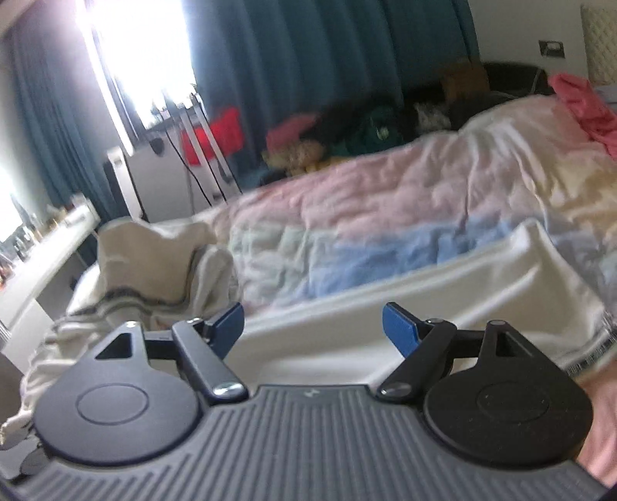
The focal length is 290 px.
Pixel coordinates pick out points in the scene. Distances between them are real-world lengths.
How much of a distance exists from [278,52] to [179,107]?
711mm

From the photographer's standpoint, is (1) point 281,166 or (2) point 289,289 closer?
(2) point 289,289

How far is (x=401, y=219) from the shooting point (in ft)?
1.472

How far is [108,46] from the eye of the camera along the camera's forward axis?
124.0cm

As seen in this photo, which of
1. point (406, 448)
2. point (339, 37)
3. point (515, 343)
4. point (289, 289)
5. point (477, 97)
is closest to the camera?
point (406, 448)

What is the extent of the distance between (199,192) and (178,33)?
3.611 feet

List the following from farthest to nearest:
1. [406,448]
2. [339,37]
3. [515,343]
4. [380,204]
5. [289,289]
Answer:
[339,37] > [380,204] > [289,289] > [515,343] > [406,448]

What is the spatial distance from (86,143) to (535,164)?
2382 millimetres

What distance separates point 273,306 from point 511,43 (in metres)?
1.794

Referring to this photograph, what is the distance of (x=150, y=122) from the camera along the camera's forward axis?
161.7 centimetres

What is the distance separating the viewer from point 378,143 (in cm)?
111.0

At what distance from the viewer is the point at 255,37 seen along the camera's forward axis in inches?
49.73

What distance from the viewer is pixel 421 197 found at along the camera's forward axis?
47.4cm

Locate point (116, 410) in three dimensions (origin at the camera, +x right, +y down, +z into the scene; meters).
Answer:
(-0.040, 0.035, 0.041)

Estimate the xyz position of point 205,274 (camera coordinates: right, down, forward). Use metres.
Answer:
(-0.158, 0.049, 0.396)

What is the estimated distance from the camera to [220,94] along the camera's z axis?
1409mm

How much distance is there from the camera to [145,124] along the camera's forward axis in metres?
1.615

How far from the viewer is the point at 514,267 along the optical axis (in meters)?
0.280

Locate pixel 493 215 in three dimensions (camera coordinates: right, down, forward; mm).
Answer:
(282, -40, 389)

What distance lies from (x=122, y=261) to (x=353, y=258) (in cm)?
35.5

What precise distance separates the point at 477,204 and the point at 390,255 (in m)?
0.182

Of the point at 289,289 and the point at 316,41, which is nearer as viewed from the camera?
the point at 289,289

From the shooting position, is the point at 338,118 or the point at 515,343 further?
the point at 338,118
